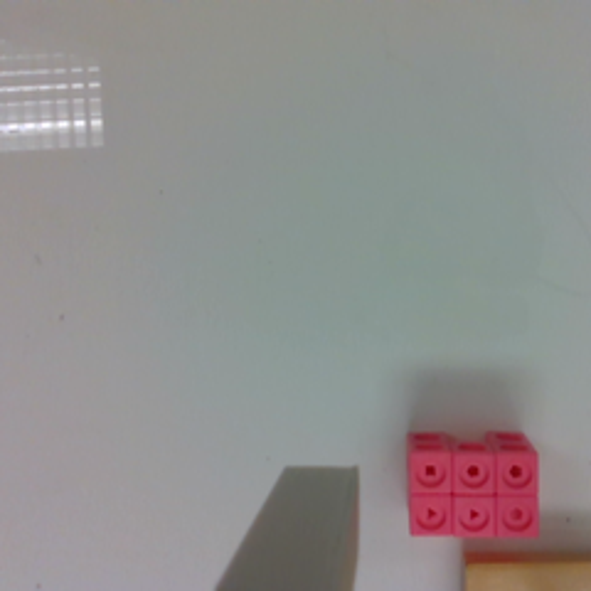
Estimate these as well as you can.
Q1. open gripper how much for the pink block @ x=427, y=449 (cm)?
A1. To fit around the pink block @ x=427, y=449, the fingers should spread 1.9 cm.

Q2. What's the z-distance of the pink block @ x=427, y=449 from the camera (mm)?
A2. From the viewpoint of this photo, the pink block @ x=427, y=449 is 346 mm away.

